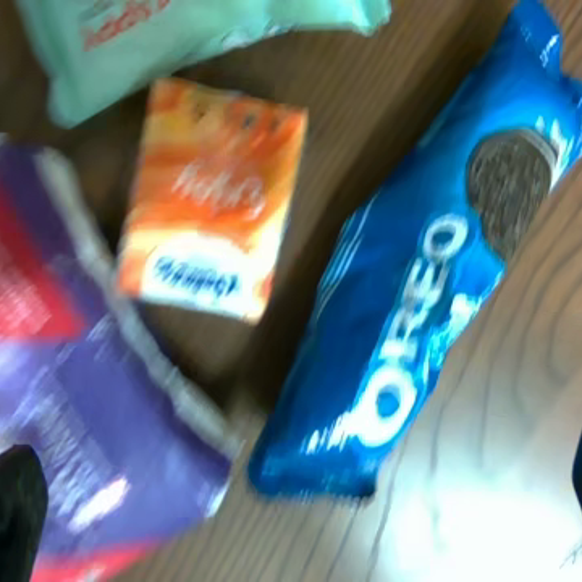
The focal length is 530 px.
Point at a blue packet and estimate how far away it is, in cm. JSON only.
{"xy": [414, 272], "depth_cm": 17.2}
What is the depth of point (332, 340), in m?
0.178
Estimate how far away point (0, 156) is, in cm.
14.9
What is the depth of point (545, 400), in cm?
21.6
